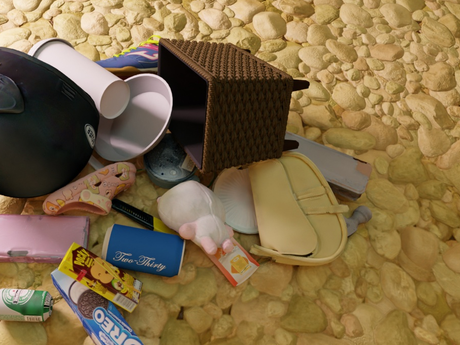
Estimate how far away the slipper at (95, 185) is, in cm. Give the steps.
Edges: (45, 213), (135, 168)
Actual size parallel to the image plane ≈ 19.5 cm
Size in the image = √((135 − 45)² + (213 − 168)²) = 101 px
Focal length ≈ 470 px
Distance from the camera = focal length × actual size ÷ size in the image = 470 × 19.5 ÷ 101 = 90.7 cm
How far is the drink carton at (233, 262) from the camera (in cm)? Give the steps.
Edges: (218, 248), (245, 280)
Actual size parallel to the image plane ≈ 8.3 cm
Size in the image = √((245 − 218)² + (280 − 248)²) = 42 px
Distance from the camera = focal length × actual size ÷ size in the image = 470 × 8.3 ÷ 42 = 92.9 cm
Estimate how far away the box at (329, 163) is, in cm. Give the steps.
Edges: (285, 138), (371, 172)
Actual size parallel to the image plane ≈ 19.5 cm
Size in the image = √((371 − 285)² + (172 − 138)²) = 92 px
Distance from the camera = focal length × actual size ÷ size in the image = 470 × 19.5 ÷ 92 = 99.6 cm
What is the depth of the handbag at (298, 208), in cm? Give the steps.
Edges: (297, 152), (297, 265)
Actual size parallel to the image plane ≈ 21.9 cm
Size in the image = 265 − 152 = 113 px
Distance from the camera = focal length × actual size ÷ size in the image = 470 × 21.9 ÷ 113 = 91.1 cm
